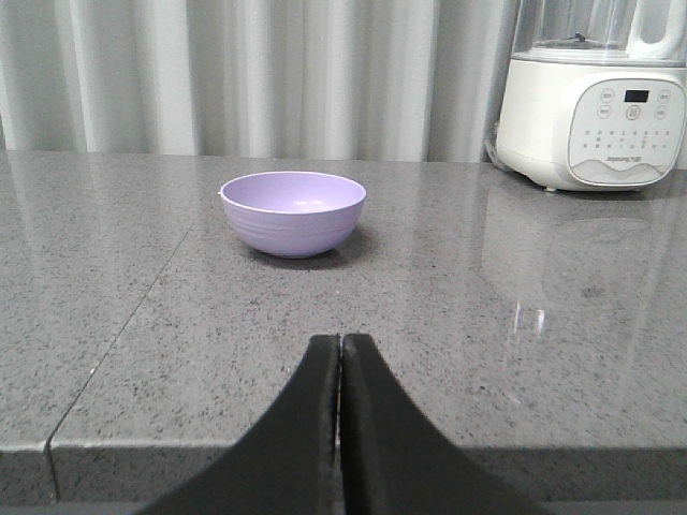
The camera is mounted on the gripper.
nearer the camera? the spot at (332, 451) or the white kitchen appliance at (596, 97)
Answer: Going with the spot at (332, 451).
